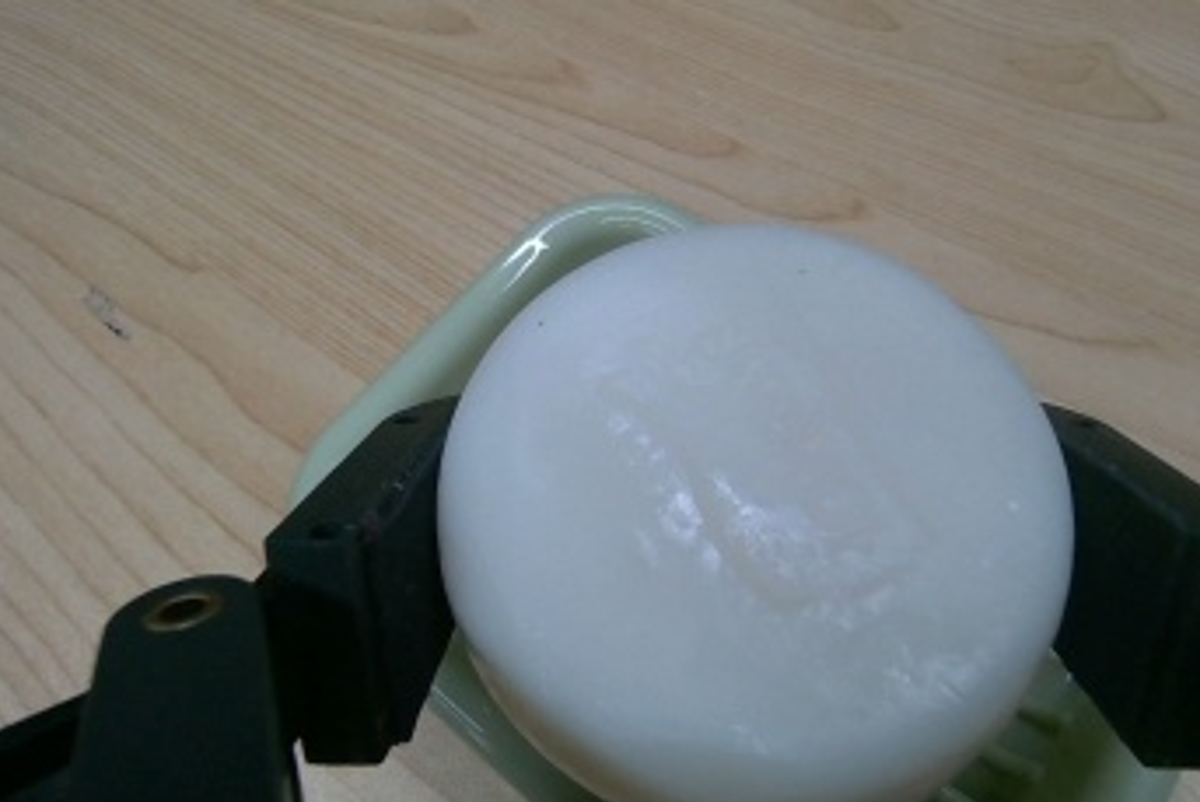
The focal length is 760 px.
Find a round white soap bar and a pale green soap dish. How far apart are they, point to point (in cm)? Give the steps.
Round white soap bar: at (757, 520), depth ≈ 7.0 cm
Pale green soap dish: at (1075, 772), depth ≈ 9.8 cm
Gap in the image plane ≈ 5.8 cm
Depth gap = 9.8 − 7.0 = 2.8 cm
Straight-line distance = √(gap in the image plane² + depth gap²) = √(5.8² + 2.8²) = 6.4 cm
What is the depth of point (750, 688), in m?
0.065
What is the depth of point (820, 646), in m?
0.066
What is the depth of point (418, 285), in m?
0.168
